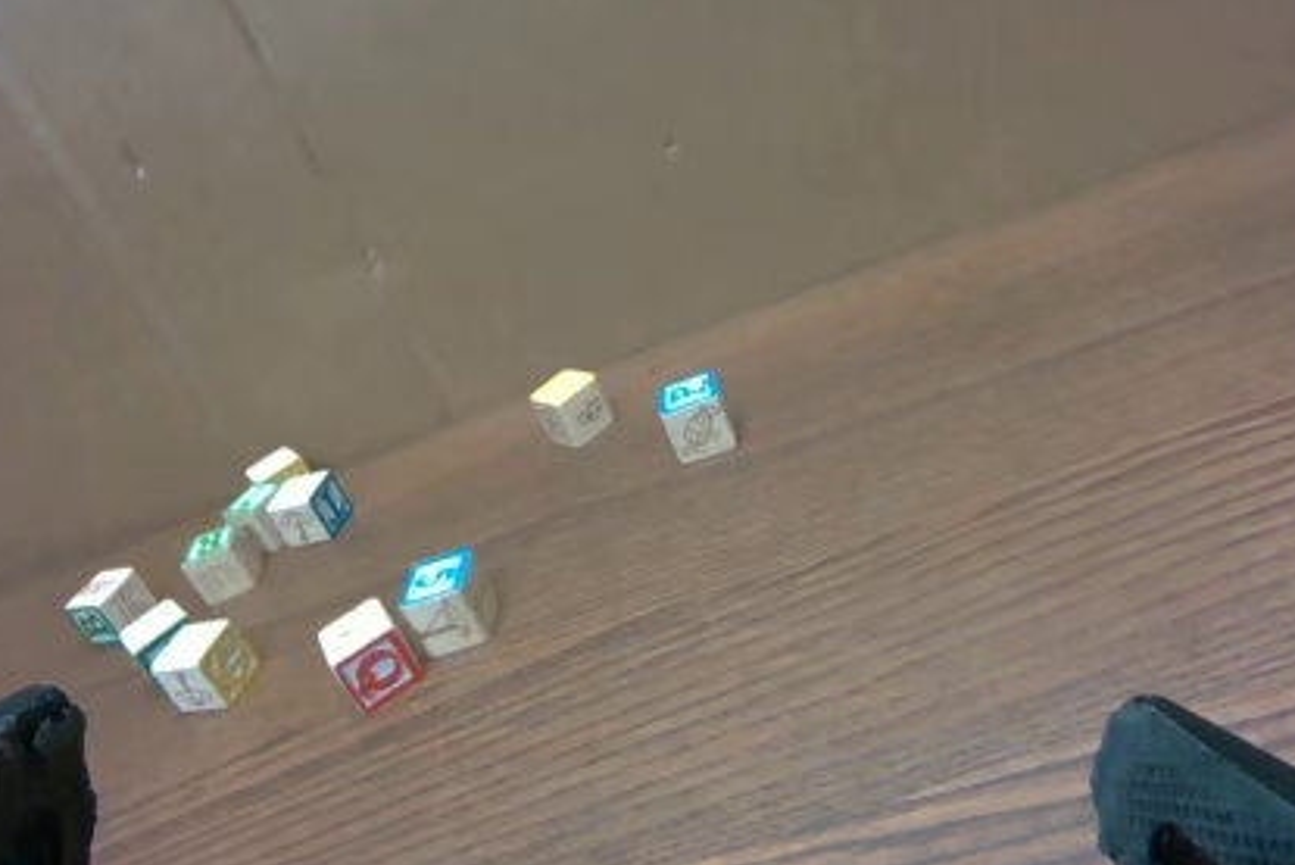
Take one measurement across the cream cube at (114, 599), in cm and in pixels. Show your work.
Physical size: about 4.1 cm
Endpoints: (82, 632), (135, 579)
Apparent size = sqrt((135 - 82)^2 + (632 - 579)^2) = 75 px
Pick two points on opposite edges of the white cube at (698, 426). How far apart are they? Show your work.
Physical size: about 3.9 cm
Endpoints: (682, 379), (708, 456)
Apparent size = sqrt((708 - 682)^2 + (456 - 379)^2) = 81 px
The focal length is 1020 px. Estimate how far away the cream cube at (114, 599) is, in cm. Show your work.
Distance = focal length * physical size / apparent size = 1020 * 4.1 / 75 = 55.8 cm
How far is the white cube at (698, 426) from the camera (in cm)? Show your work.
Distance = focal length * physical size / apparent size = 1020 * 3.9 / 81 = 49.1 cm
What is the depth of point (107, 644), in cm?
57.4
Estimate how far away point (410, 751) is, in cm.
39.3
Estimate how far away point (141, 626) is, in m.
0.508
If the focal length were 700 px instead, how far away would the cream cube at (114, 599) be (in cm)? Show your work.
Distance = focal length * physical size / apparent size = 700 * 4.1 / 75 = 38.3 cm
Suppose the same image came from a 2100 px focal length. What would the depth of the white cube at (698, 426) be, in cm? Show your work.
Distance = focal length * physical size / apparent size = 2100 * 3.9 / 81 = 101.1 cm
